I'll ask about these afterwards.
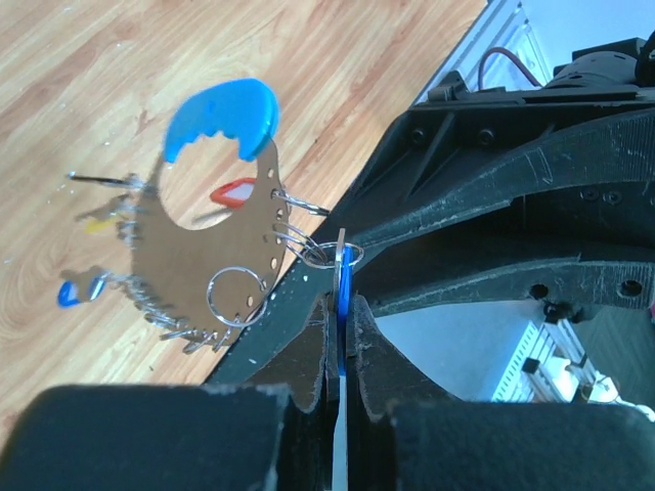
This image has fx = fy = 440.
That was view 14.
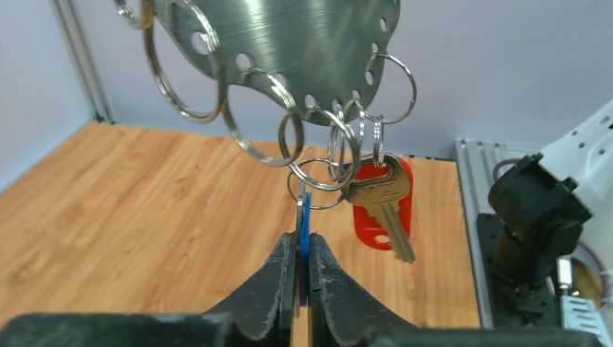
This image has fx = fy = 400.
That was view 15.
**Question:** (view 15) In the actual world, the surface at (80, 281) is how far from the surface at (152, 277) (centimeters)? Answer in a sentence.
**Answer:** A string stretched from the surface at (80, 281) to the surface at (152, 277) would measure 8.7 cm.

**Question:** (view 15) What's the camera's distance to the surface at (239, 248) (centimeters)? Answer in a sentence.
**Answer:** Along the camera's viewing axis, the surface at (239, 248) is 52.4 cm out.

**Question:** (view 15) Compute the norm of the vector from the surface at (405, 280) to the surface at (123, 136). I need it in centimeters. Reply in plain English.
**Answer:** Straight-line distance, the surface at (405, 280) to the surface at (123, 136): 57.7 cm.

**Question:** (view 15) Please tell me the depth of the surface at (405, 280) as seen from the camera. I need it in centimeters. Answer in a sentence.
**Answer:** Judging by eye, the surface at (405, 280) is 48.2 cm from the camera.

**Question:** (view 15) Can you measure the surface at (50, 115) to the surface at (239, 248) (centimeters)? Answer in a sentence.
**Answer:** Between the surface at (50, 115) and the surface at (239, 248), the distance is 48.3 cm.

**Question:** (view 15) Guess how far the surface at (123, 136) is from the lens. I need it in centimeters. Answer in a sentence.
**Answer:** Measured from the camera, the surface at (123, 136) is 75.5 cm away.

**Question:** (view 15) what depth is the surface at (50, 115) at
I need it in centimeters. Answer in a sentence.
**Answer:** Along the camera's viewing axis, the surface at (50, 115) is 73.4 cm out.

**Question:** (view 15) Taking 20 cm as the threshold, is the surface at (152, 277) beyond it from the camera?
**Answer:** Yep

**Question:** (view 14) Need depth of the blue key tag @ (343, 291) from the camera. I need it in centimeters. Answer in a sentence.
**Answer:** The blue key tag @ (343, 291) sits 12.5 cm from the camera.

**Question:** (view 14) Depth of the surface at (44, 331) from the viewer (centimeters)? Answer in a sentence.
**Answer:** In camera coordinates, the surface at (44, 331) has a depth of 36.1 cm.

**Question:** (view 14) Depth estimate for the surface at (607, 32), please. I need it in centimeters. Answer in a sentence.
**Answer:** From where the picture was taken, the surface at (607, 32) is about 65.9 cm away.

